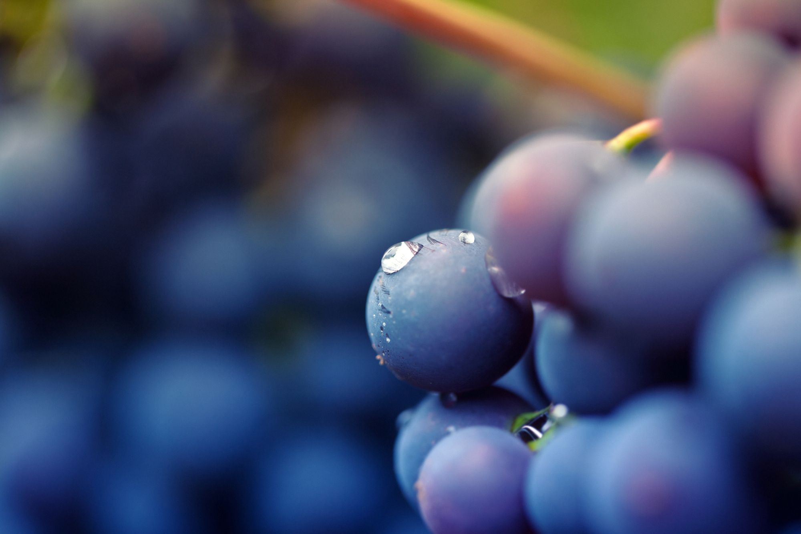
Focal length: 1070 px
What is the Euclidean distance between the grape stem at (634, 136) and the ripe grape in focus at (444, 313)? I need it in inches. 0.9 inches.
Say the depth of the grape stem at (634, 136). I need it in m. 0.094 metres.
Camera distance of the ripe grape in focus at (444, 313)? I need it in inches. 3.5 inches.
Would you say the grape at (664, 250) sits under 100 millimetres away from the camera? Yes.
